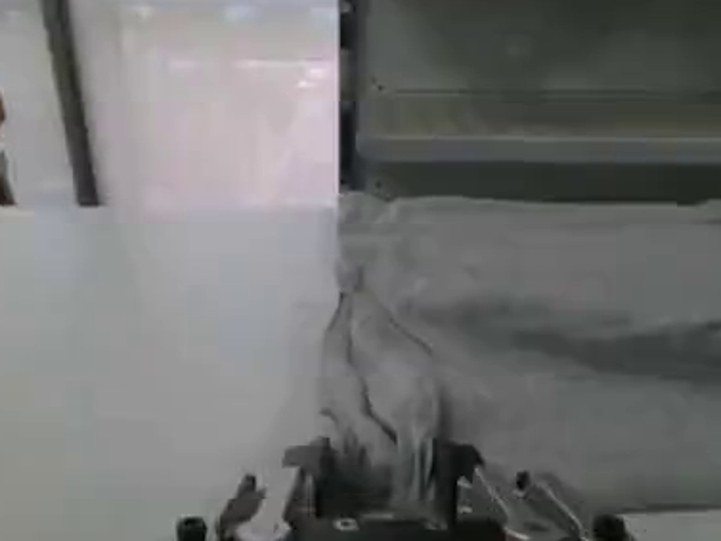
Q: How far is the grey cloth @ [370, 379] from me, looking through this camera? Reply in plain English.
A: Estimated at 0.25 meters.
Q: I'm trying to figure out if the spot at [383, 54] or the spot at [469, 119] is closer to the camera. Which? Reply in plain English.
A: It looks like the spot at [469, 119] is nearer.
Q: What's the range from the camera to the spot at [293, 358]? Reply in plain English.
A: Estimated at 0.28 meters.
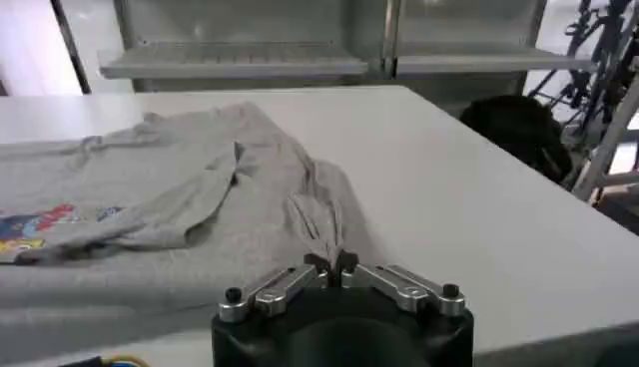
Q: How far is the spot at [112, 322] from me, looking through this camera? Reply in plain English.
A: Estimated at 0.20 meters.
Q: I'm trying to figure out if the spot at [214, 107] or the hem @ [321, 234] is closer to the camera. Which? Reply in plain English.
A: It looks like the hem @ [321, 234] is nearer.
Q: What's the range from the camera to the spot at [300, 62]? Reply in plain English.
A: Estimated at 1.19 meters.
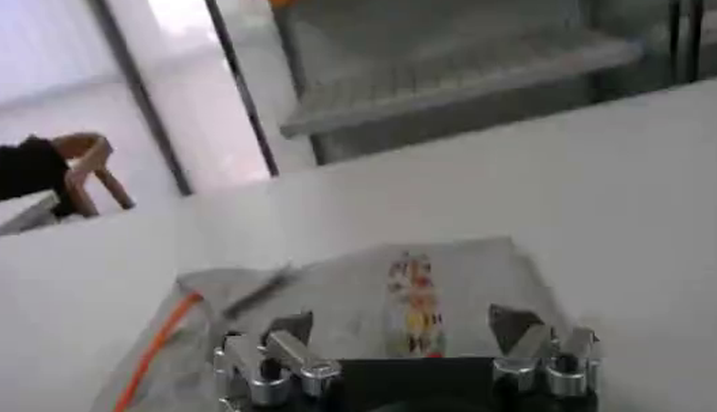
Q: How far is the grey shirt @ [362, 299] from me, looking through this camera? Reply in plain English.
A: Estimated at 0.35 meters.
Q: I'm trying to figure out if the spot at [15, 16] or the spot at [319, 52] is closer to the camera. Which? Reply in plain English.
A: It looks like the spot at [319, 52] is nearer.
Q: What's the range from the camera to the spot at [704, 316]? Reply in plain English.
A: Estimated at 0.24 meters.
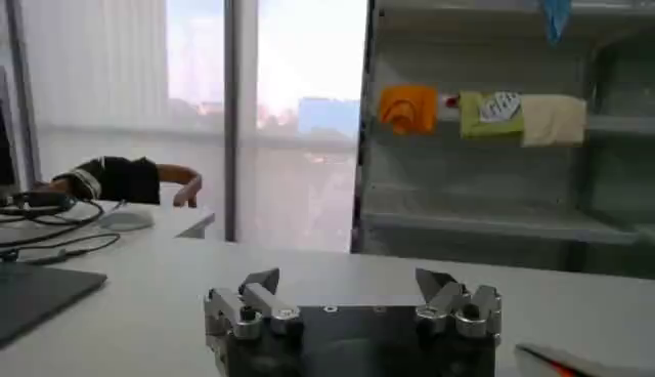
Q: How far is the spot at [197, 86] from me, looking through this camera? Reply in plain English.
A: Estimated at 1.81 meters.
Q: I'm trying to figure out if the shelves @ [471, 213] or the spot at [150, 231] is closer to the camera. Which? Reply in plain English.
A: It looks like the spot at [150, 231] is nearer.
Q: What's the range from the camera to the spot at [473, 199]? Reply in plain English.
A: Estimated at 1.43 meters.
